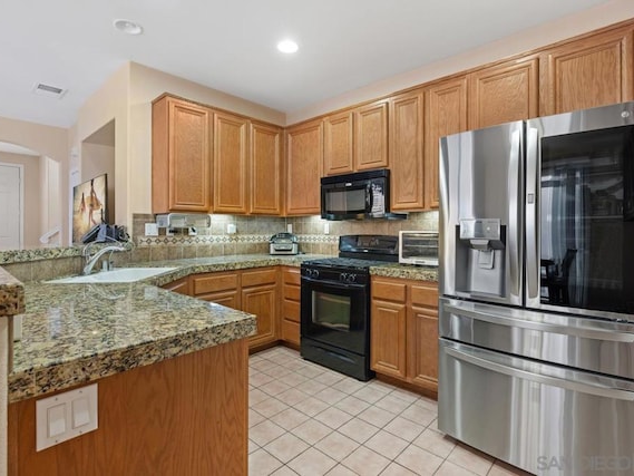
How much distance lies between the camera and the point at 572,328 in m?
1.55

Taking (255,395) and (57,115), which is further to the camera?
(57,115)

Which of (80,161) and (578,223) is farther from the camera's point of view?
(80,161)

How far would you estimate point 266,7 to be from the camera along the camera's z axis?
221 cm

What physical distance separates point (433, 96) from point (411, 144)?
0.40 meters

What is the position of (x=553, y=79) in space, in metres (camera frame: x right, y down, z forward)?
(1.54, -1.03, 2.18)

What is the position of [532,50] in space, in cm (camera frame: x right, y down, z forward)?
(146, -127, 226)

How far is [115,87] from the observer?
320 cm

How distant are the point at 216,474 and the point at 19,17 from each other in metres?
3.17

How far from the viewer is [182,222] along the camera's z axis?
3.10 meters

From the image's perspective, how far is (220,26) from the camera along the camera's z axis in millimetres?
2421

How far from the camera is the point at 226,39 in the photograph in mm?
2595

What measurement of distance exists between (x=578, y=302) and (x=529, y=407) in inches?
22.6

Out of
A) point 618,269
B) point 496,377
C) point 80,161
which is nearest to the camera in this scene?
point 618,269

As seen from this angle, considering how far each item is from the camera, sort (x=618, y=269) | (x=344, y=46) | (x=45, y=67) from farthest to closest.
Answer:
(x=45, y=67) > (x=344, y=46) > (x=618, y=269)

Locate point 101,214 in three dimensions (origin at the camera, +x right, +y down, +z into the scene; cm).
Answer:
(-226, -25, 360)

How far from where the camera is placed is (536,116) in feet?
7.34

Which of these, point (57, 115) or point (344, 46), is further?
point (57, 115)

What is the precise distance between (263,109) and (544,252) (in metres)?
3.33

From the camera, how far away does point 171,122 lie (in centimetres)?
293

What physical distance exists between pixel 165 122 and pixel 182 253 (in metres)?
1.23

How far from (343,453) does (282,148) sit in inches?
120

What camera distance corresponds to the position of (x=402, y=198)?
9.60 ft
